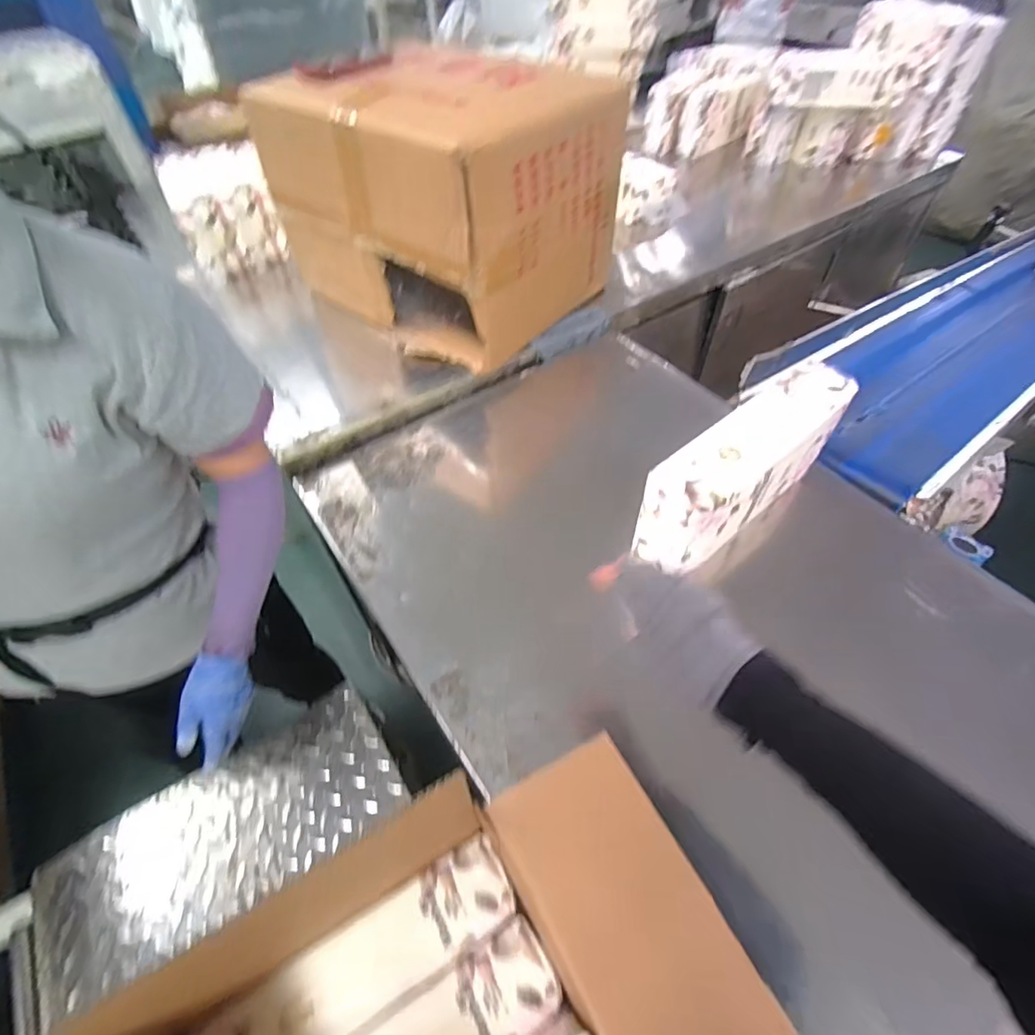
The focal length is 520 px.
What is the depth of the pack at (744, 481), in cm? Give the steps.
Edge pixels: (632, 555), (849, 377)
Real size ≈ 39.2 cm
Size in pixels = √((849 - 632)² + (555 - 377)²) = 281 px
Depth = focal length × real size / size in pixels = 520 × 39.2 / 281 = 72.5 cm
